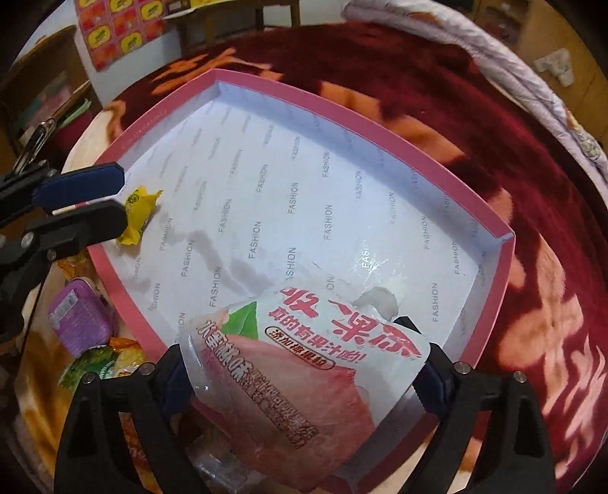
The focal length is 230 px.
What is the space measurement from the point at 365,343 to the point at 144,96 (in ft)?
1.24

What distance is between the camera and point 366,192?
0.14 m

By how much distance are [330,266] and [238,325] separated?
6.8 centimetres

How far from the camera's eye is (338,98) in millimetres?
162

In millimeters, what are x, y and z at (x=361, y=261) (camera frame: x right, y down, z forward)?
(32, 3, 128)

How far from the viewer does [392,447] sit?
8.2 cm

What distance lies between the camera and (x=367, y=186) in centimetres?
14.5

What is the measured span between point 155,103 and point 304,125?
20.1 centimetres

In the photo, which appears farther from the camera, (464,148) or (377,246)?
(464,148)

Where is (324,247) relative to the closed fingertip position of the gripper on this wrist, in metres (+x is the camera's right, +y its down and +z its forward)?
(0.010, -0.041, 0.002)

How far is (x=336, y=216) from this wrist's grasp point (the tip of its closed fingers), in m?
0.06

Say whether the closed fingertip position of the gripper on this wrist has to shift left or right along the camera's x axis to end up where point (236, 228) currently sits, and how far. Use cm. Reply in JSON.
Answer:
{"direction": "left", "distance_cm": 4.1}

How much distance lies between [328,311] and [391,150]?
4.47 inches

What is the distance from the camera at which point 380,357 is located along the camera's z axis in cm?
6.1

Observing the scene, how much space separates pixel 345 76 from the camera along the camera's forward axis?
20.9cm

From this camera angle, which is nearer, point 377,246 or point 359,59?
point 377,246

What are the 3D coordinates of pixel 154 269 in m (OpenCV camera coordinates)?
(-0.097, 0.009, 0.128)

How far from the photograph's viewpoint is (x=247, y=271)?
126 millimetres

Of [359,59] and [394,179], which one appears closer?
[394,179]

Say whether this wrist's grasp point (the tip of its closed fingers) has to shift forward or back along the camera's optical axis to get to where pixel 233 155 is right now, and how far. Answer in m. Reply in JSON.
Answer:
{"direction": "forward", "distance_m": 0.026}

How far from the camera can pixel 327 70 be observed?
21.5 cm

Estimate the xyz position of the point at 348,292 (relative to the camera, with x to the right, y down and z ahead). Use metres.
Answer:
(0.023, 0.019, 0.122)

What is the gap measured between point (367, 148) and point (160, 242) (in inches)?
5.99

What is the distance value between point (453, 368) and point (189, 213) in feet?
0.54

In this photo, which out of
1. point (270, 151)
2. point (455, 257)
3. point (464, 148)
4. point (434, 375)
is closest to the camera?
point (434, 375)

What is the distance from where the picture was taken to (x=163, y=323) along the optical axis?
117 mm

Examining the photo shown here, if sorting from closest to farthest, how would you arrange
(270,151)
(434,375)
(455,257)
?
(434,375) → (455,257) → (270,151)
